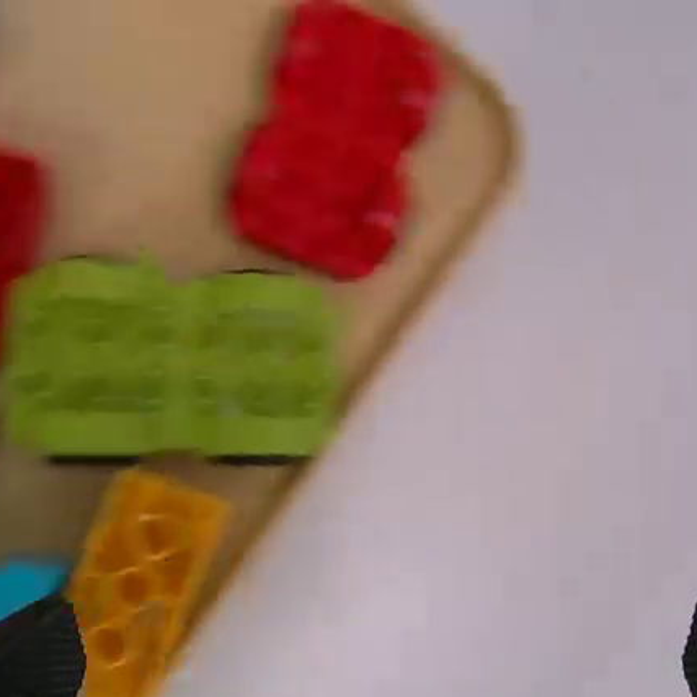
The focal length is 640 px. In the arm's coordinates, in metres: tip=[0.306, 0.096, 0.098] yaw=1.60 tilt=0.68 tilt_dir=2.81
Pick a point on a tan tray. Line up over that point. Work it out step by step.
Tan tray: pixel (144, 97)
Going straight down, the gripper lands at: (283, 561)
Gap right in the image ≈ -0.055 m
Gap up in the image ≈ 0.160 m
Image right, in the arm's axes = (cos(yaw), sin(yaw)) = (cos(1.60), sin(1.60)) = (-0.029, 1.000)
Image up, in the arm's axes = (-sin(yaw), cos(yaw)) = (-1.000, -0.029)
Move = gap right × image right + gap up × image up = -0.055 × (-0.029, 1.000) + 0.160 × (-1.000, -0.029) = (-0.158, -0.060) m
New position = tip + move = (0.306, 0.096) + (-0.158, -0.060) = (0.148, 0.036) m
Length of the move = √((-0.158)² + (-0.060)²) = 0.169 m
Lined up already (within 0.02 m)? 0.169 ≥ 0.02, so no
